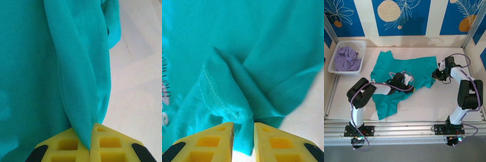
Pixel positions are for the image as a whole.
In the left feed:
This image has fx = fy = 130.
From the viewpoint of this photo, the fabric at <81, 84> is 85 mm away.
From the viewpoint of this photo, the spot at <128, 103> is 174 mm away.
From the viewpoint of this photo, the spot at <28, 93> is 106 mm away.
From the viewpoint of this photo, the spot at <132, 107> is 177 mm away.
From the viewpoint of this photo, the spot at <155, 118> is 199 mm away.
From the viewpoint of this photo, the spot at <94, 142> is 65 mm away.
